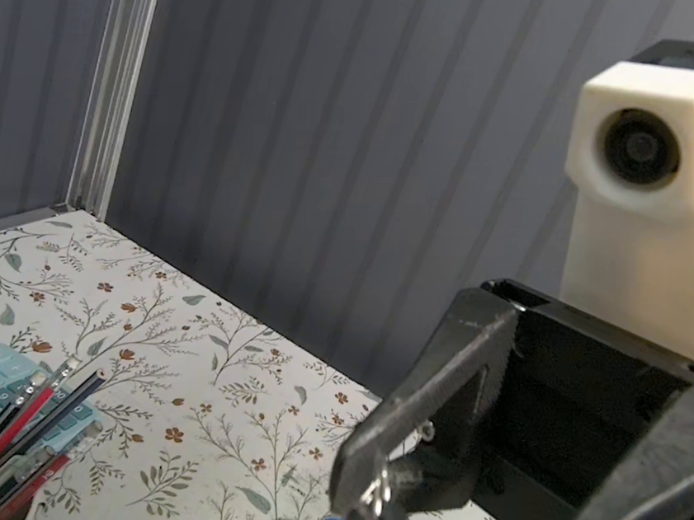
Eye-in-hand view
So how far away from us is the point at (139, 128) in this picture? 76.3 centimetres
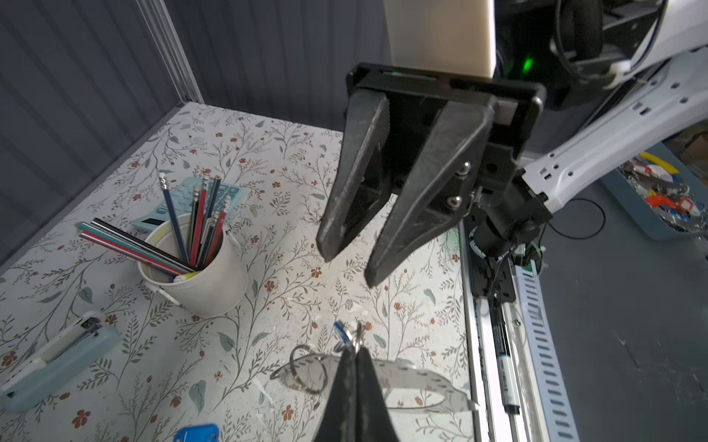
So how far away from us is the point at (381, 107) in this picture? 12.8 centimetres
